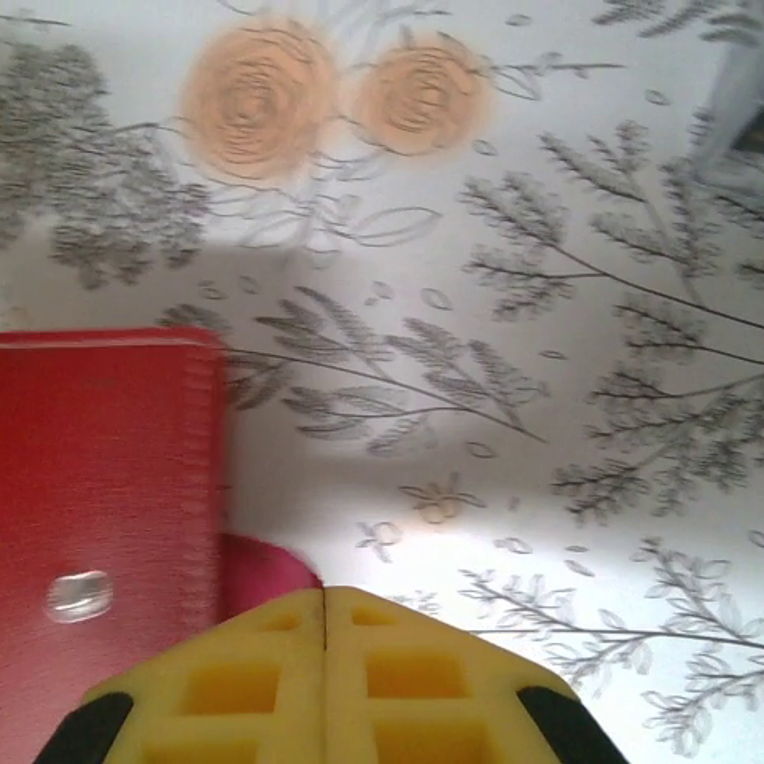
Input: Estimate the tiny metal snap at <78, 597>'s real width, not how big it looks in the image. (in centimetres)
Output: 1.1 cm
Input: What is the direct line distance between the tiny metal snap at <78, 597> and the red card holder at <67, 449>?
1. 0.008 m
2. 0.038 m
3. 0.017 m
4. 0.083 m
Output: 2
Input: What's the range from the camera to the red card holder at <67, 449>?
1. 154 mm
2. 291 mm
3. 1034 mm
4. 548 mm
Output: 1
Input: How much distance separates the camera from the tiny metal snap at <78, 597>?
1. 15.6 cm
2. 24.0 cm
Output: 1
